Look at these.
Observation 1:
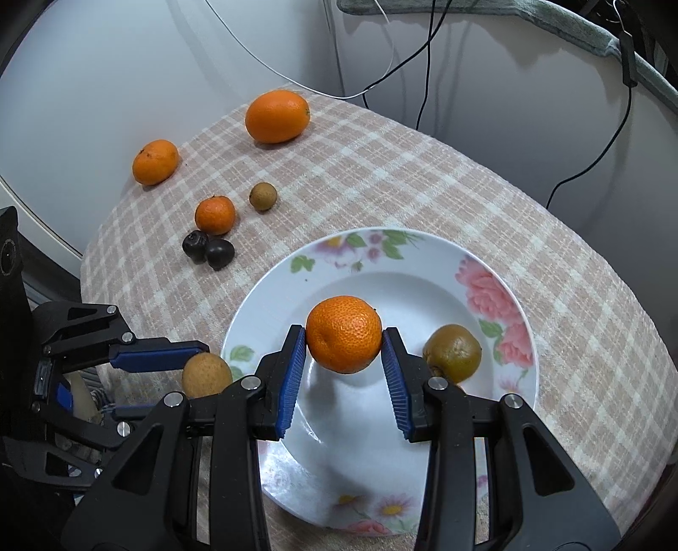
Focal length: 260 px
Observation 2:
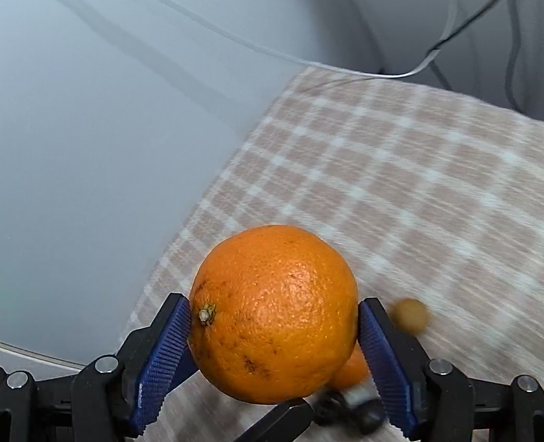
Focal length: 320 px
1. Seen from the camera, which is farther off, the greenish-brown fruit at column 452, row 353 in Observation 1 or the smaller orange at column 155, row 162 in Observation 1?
The smaller orange.
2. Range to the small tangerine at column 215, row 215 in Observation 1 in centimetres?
20.4cm.
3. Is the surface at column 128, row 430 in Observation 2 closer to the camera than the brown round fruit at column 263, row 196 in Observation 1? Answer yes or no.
Yes.
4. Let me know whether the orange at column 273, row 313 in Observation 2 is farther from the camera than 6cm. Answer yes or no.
Yes.
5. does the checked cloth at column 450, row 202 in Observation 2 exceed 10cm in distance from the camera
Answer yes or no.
Yes.
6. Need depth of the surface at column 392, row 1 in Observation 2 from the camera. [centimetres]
32.7cm.
